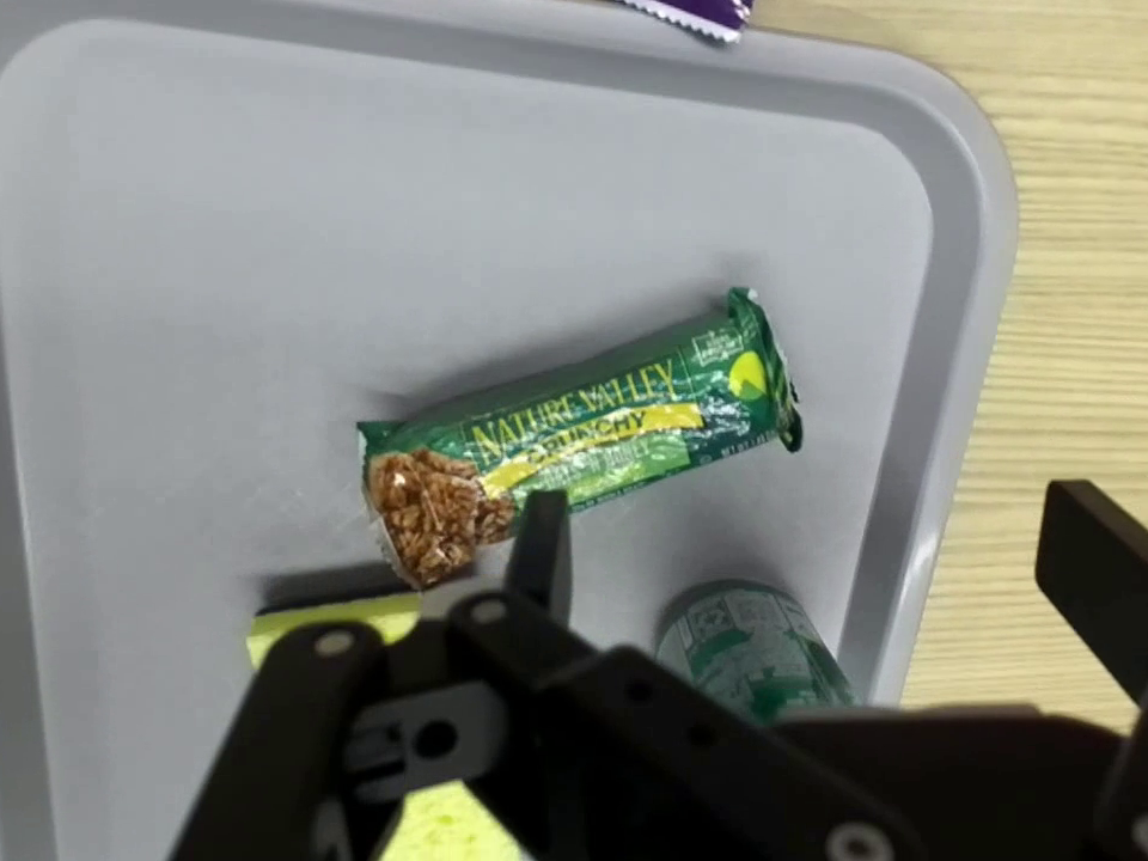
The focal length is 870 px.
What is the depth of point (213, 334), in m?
0.251
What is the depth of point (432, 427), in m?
0.249
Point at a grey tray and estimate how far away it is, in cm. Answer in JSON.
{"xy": [169, 300], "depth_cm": 24.6}
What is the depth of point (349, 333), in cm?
25.6
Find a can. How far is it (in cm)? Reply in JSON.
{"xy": [753, 647], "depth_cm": 25.8}
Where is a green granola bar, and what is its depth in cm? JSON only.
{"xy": [598, 420], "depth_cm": 24.9}
